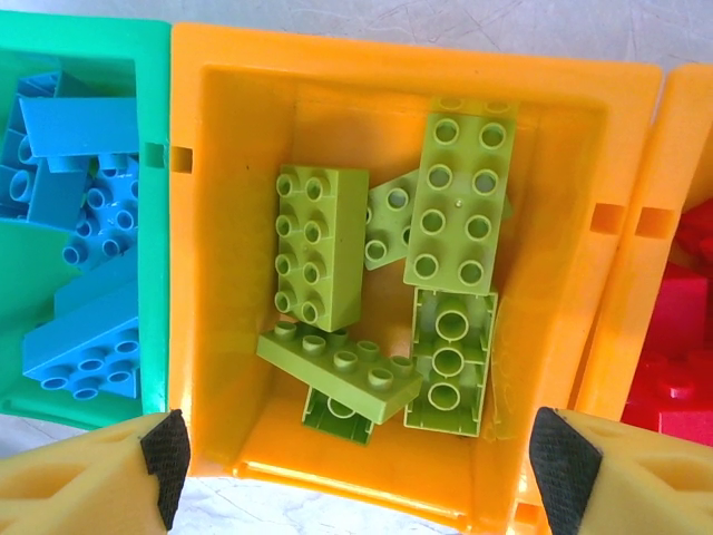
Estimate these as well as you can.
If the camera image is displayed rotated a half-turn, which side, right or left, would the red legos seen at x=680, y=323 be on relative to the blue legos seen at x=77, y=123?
left
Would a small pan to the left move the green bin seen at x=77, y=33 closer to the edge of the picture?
no
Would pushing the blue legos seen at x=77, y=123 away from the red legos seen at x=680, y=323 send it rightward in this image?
no
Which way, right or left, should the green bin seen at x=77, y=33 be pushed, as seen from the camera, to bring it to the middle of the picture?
right
